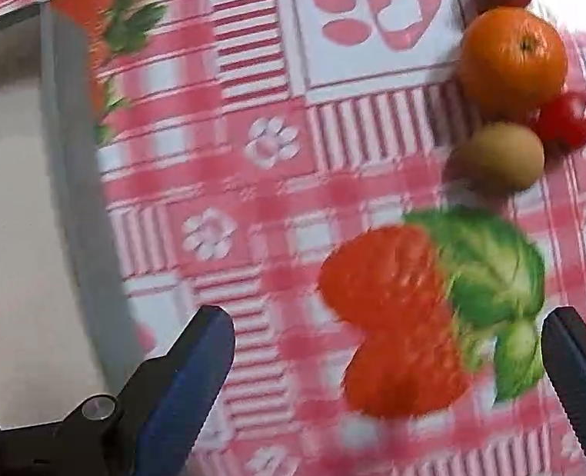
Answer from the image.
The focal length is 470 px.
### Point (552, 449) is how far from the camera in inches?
6.7 inches

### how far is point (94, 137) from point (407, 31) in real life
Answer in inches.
5.0 inches

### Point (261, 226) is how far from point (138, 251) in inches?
2.0 inches

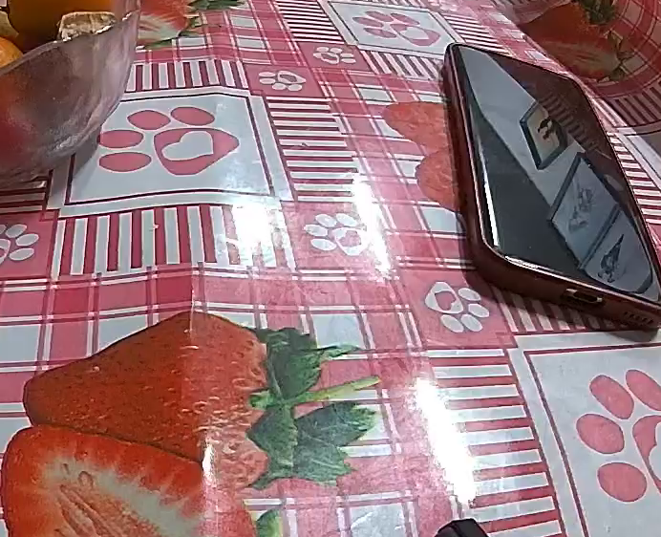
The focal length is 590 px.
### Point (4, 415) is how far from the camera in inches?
4.5 inches

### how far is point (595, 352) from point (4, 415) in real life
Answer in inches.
6.5 inches

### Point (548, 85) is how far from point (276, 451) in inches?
9.2 inches

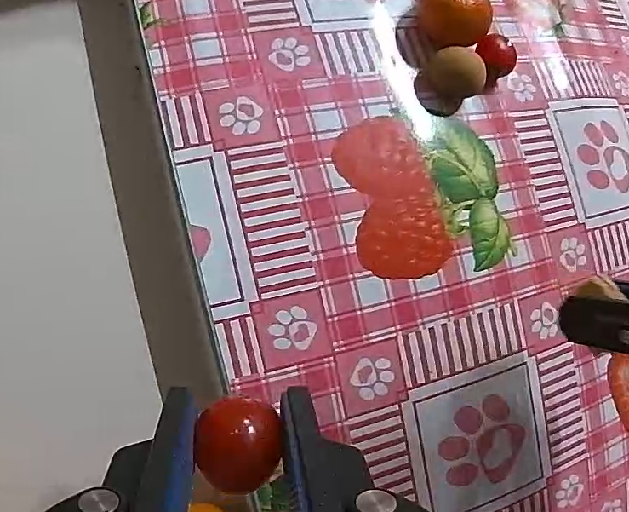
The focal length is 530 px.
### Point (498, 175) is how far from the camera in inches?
10.1 inches

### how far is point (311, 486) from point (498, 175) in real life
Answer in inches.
8.3 inches

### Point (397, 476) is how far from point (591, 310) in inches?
4.5 inches

